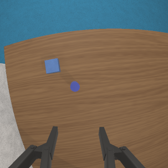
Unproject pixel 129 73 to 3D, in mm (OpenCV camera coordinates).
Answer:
(188, -43, 458)

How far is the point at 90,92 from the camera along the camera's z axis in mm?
447

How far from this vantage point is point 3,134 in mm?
588

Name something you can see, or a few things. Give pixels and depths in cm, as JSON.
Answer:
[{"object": "cylinder", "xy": [75, 86], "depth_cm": 36.1}, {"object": "cube", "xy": [52, 66], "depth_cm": 38.2}]

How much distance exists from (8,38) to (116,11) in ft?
4.30

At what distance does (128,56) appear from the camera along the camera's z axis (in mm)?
453

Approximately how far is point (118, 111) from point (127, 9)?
1.37 m

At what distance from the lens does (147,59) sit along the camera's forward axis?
463 millimetres

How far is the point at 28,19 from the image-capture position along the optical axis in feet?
3.68

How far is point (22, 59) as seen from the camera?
0.41 metres

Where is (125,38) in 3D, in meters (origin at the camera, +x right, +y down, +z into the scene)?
(0.173, -0.190, 0.447)

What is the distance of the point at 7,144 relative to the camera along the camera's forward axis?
59.8cm

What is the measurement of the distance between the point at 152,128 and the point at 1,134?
87.5cm

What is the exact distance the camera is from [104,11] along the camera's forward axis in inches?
47.33
